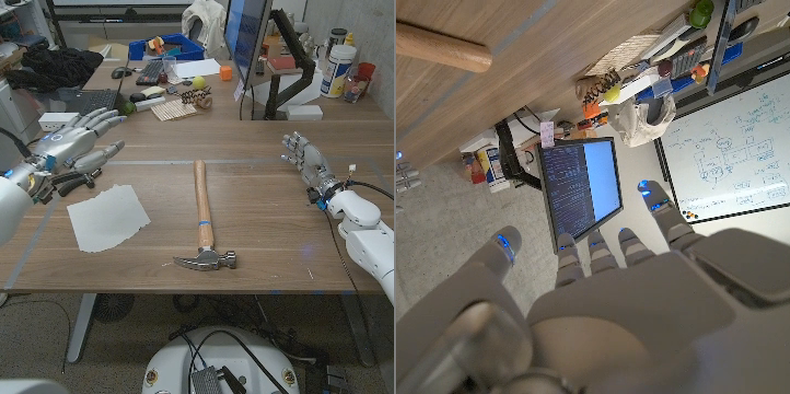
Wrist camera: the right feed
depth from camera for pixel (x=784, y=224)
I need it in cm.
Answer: 200.1
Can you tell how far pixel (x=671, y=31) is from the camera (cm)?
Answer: 68.1
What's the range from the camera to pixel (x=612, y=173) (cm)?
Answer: 123.8
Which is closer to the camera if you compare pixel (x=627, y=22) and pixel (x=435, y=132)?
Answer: pixel (x=627, y=22)
